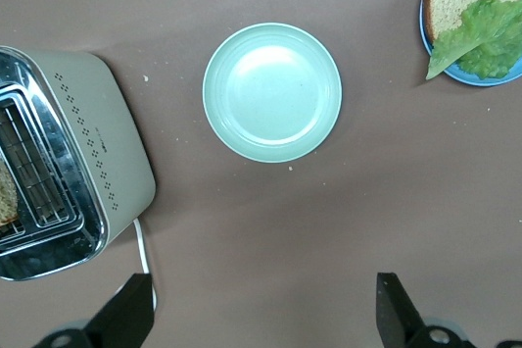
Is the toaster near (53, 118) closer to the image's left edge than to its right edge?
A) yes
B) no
A

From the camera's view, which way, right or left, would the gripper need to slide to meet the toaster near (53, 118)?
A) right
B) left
B

